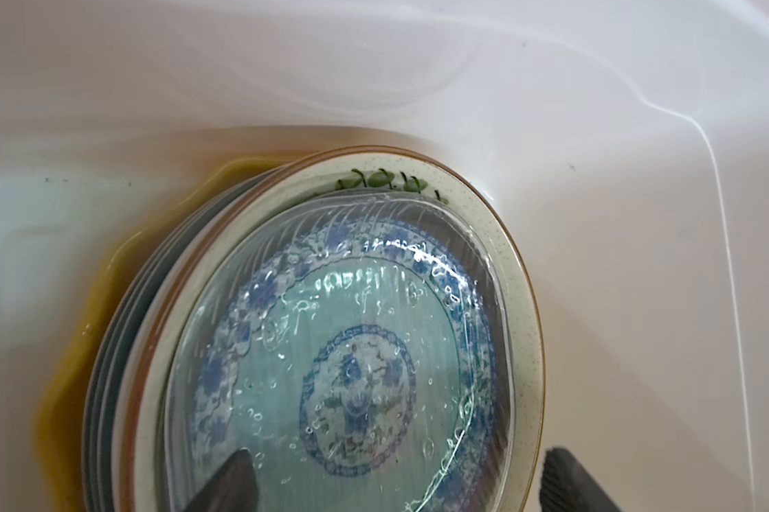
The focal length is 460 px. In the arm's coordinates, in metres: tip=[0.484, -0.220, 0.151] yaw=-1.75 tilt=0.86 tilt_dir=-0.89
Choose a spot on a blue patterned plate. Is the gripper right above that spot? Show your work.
Blue patterned plate: pixel (340, 365)
Where the gripper would land: (263, 394)
Error right in the picture ≈ 0.031 m
Error up in the picture ≈ 0.006 m
Picture right, in the arm's axes = (cos(yaw), sin(yaw)) = (cos(-1.75), sin(-1.75)) = (-0.178, -0.984)
Picture up, in the arm's axes = (-sin(yaw), cos(yaw)) = (0.984, -0.178)
Move = error right · picture right + error up · picture up = 0.031 · (-0.178, -0.984) + 0.006 · (0.984, -0.178) = (0.000, -0.032) m
Goal = tip + move = (0.484, -0.220) + (0.000, -0.032) = (0.484, -0.252) m
Length of the move = √(0.000² + (-0.032)²) = 0.032 m
Lined up (within 0.02 m)? 0.032 ≥ 0.02, so no
